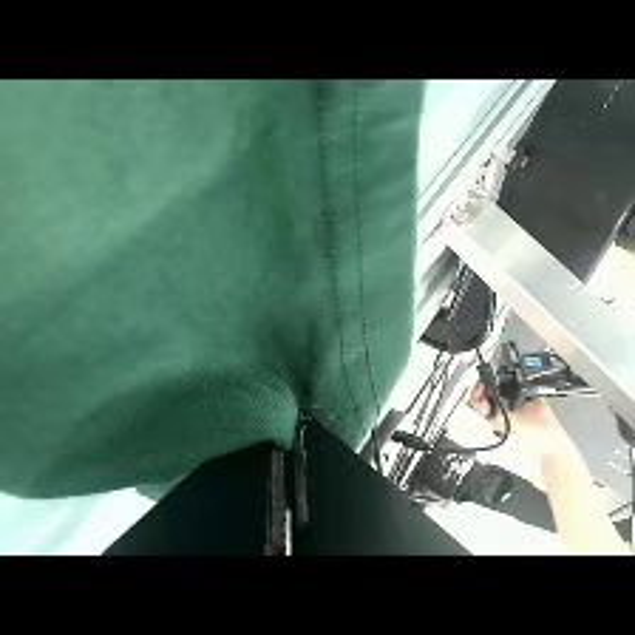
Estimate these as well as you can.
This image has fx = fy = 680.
Operator: The spot at x=542, y=171 nearer to the lens than the spot at x=426, y=199?
Robot: no
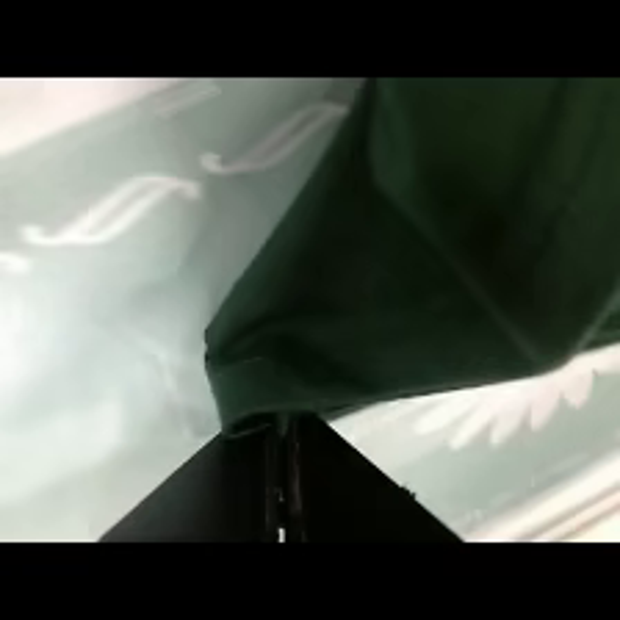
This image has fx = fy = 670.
Operator: The spot at x=67, y=128 nearer to the lens than the spot at x=62, y=402?
Robot: yes
